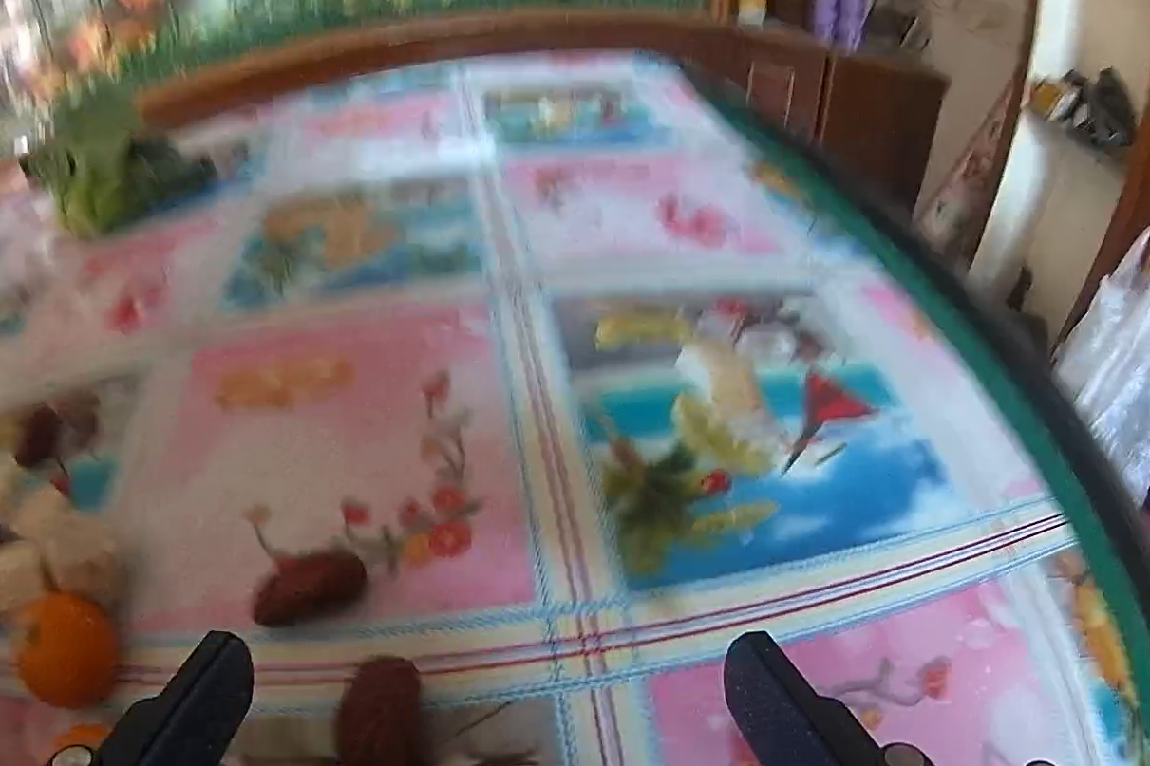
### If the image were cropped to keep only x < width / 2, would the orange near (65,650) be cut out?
No

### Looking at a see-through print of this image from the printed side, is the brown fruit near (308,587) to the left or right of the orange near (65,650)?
Right

